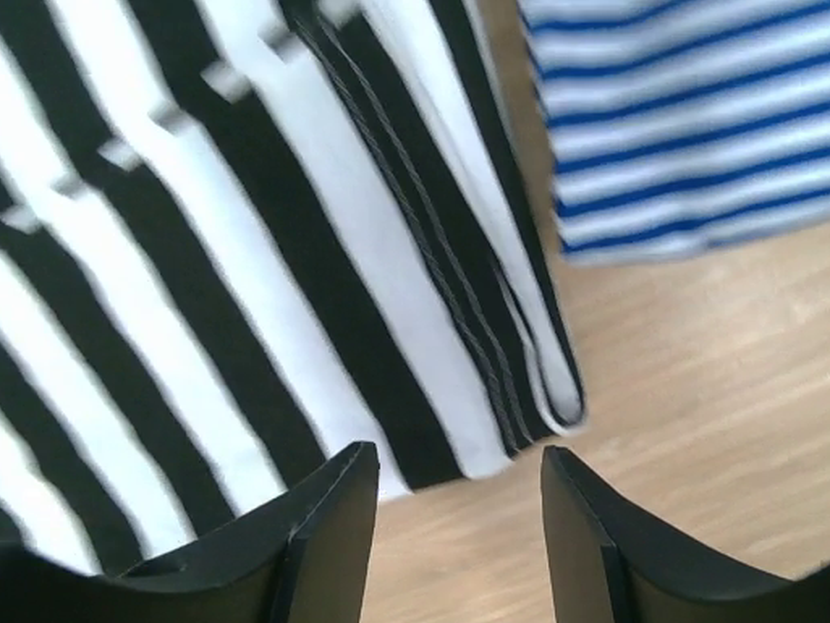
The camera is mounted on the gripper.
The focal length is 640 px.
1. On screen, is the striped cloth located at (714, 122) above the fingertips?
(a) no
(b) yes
(b)
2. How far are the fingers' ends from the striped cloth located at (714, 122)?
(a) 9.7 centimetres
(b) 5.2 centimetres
(a)
